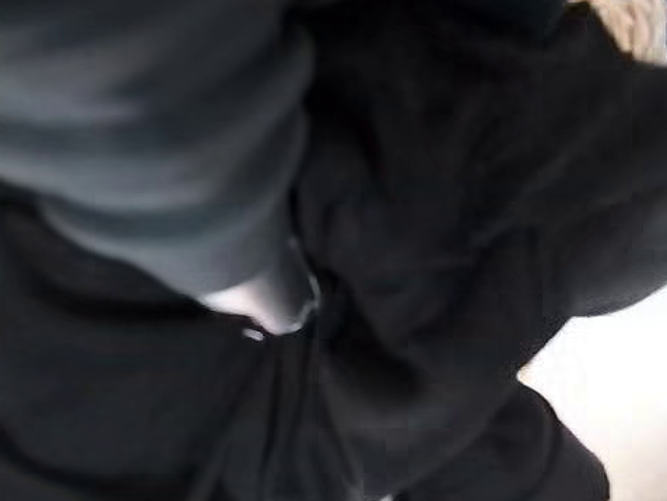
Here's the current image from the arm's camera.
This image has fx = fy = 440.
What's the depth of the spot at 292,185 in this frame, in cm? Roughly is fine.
about 9 cm
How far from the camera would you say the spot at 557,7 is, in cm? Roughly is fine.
about 8 cm
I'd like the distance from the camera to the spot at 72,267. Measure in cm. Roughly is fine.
about 10 cm
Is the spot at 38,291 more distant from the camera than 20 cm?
no
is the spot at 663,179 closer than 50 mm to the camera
no
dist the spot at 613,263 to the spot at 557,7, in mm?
about 52 mm
